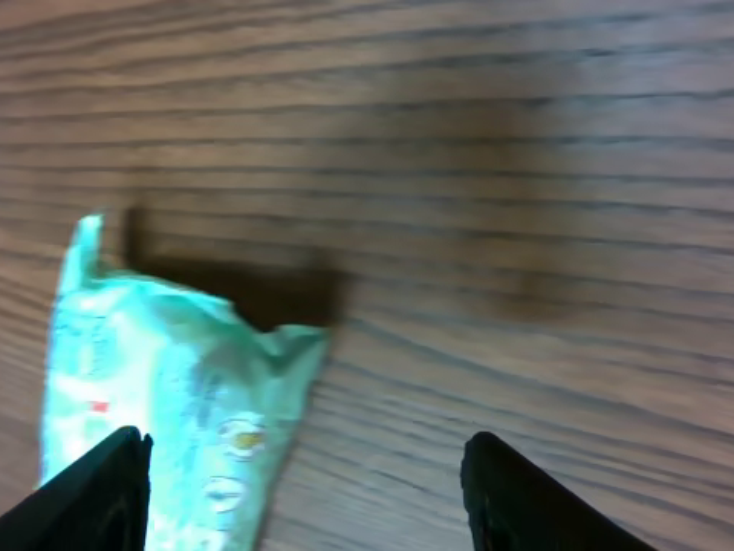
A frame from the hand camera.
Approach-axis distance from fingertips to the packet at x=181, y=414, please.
roughly 0.021 m

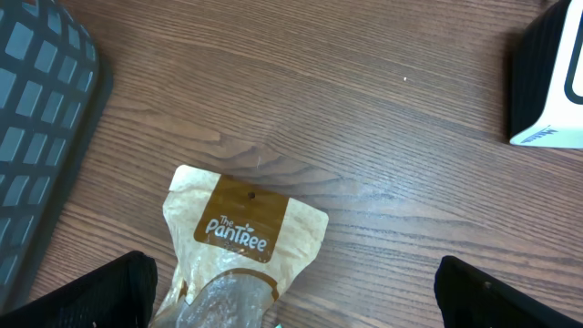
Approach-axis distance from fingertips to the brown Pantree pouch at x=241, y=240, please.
roughly 0.126 m

